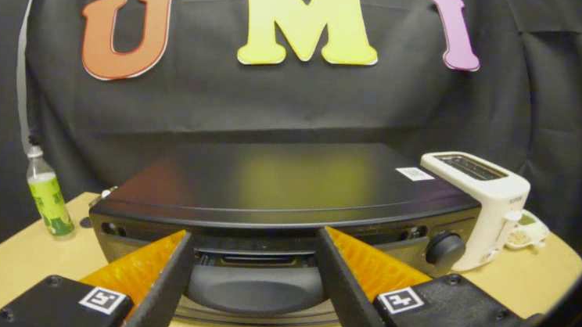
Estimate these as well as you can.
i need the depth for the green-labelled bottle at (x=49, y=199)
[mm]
278 mm

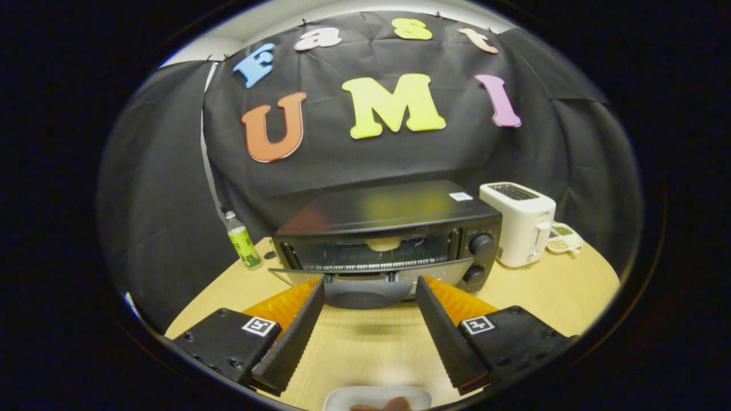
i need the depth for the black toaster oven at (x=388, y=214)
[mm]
257 mm

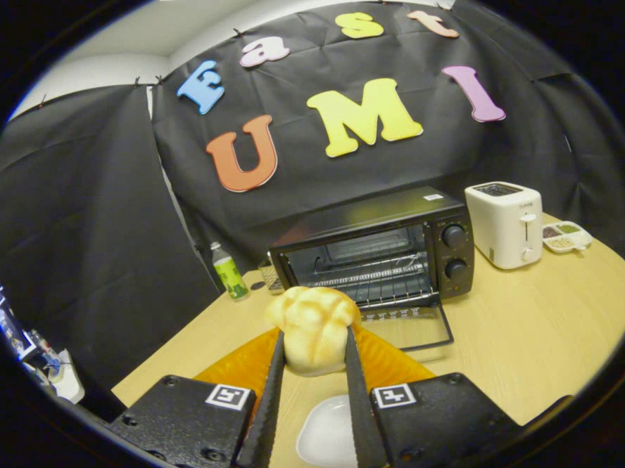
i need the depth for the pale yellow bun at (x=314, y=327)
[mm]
125 mm

